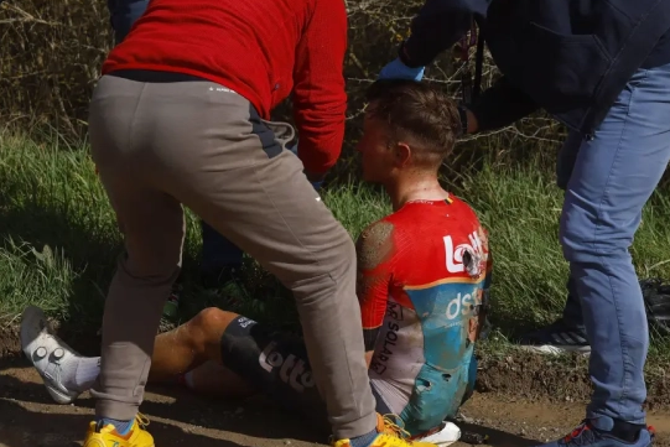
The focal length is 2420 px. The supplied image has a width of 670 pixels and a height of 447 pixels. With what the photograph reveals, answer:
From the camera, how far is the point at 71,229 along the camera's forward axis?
11.3 meters

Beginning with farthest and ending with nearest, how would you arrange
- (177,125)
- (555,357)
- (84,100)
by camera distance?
(84,100), (555,357), (177,125)

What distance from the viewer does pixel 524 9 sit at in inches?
297

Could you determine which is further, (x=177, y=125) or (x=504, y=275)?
(x=504, y=275)

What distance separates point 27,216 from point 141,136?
17.4ft

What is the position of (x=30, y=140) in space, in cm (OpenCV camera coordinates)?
(-172, -47, 1373)

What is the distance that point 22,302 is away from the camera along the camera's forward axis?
1020 cm

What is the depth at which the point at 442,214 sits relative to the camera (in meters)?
7.68

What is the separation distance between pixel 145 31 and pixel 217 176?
1.55ft

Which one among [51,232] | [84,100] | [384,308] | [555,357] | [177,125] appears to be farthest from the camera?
[84,100]

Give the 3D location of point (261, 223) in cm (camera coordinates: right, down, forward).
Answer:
(-20, 0, 670)

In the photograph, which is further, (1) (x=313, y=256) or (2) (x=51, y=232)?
(2) (x=51, y=232)

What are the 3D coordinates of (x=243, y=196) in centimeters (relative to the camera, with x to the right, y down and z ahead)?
(-25, -7, 663)

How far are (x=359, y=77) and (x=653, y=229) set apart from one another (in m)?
3.40

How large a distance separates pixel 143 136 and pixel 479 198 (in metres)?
5.92

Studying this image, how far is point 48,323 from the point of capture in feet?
30.9

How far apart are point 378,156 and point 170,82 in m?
1.46

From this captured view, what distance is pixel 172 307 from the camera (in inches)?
391

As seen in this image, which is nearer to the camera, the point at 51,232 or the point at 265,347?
the point at 265,347

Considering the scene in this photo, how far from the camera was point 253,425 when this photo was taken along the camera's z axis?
28.2 ft

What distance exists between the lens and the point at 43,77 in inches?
591

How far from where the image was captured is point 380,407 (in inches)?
303

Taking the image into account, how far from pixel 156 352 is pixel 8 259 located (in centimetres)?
212
